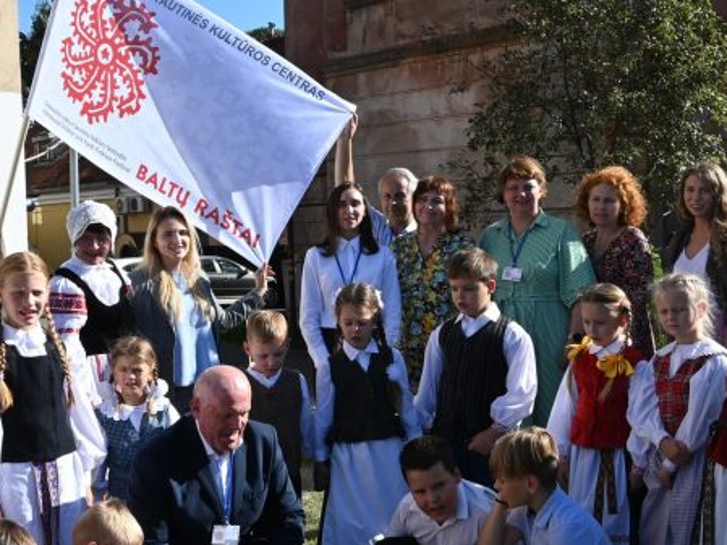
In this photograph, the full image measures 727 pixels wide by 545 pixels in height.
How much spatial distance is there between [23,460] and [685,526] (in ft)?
8.97

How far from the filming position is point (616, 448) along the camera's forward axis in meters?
5.15

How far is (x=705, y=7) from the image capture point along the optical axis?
14.2m

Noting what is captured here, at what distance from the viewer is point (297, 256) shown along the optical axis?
19.5 metres

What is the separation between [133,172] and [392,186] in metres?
1.65

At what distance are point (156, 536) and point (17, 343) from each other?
3.12 ft

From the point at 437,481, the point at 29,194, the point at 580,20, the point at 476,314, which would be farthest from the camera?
the point at 29,194

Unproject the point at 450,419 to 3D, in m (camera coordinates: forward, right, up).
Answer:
(5.49, 0.40, -0.69)

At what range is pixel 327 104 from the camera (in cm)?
579

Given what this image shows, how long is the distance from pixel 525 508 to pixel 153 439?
58.6 inches

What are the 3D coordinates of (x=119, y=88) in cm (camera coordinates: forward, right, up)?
(538, -115, 87)

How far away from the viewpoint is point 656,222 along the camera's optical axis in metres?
14.2

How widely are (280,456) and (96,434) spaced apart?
83 cm

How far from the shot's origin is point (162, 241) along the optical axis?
5.59 m

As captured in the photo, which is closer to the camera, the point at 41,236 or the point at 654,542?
the point at 654,542

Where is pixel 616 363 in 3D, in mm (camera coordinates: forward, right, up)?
(5066, 1069, -387)

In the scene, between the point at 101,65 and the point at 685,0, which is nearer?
the point at 101,65

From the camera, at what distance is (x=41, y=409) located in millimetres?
4556

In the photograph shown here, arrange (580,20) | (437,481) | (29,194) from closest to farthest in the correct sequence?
(437,481), (580,20), (29,194)

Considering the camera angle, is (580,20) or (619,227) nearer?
(619,227)

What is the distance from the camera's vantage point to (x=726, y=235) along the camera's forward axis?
571 cm

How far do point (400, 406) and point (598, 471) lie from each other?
928 mm

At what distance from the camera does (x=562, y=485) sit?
529cm
